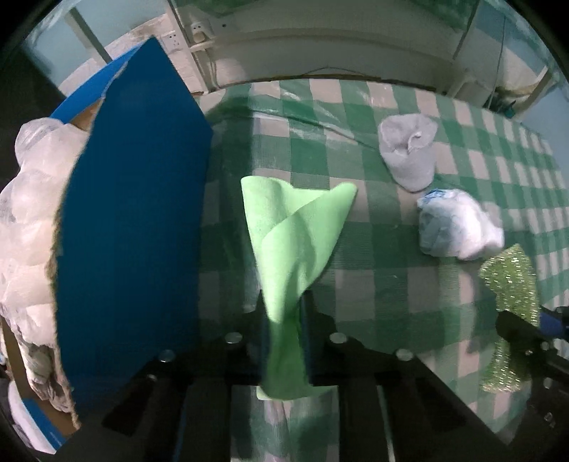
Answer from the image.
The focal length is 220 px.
### How far away from the viewer does the spot at pixel column 259, row 420 sit?
about 11.2 centimeters

### How far away from the viewer does the spot at pixel column 250, row 76 sit?
about 61.8 centimeters

### How far away from the viewer does the spot at pixel column 170, row 296 sit?
about 10.8 centimeters

### How far away from the viewer does the spot at pixel column 314, row 332 sit?
about 8.6 centimeters

### How far away from the viewer does the spot at pixel column 205, row 61 sit?
about 52.0 centimeters

